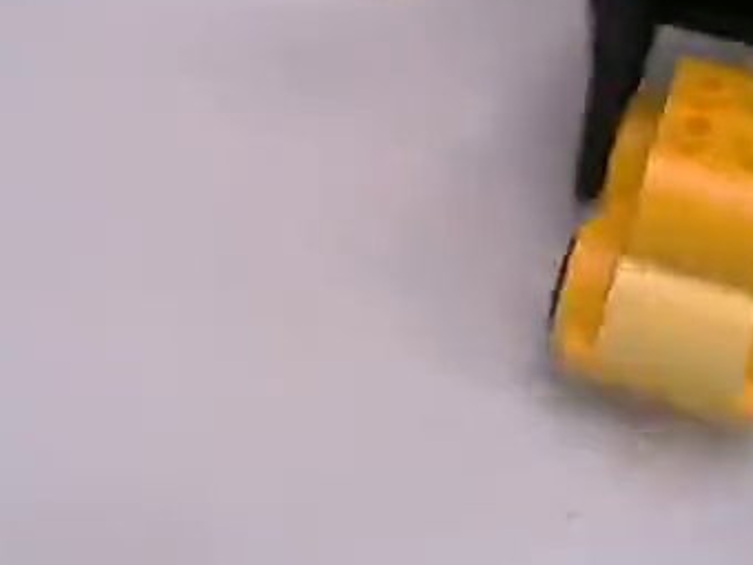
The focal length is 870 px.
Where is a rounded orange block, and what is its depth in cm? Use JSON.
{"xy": [681, 306], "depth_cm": 19.8}
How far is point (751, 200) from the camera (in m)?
0.19
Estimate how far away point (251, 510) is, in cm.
21.8
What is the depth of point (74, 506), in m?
0.22
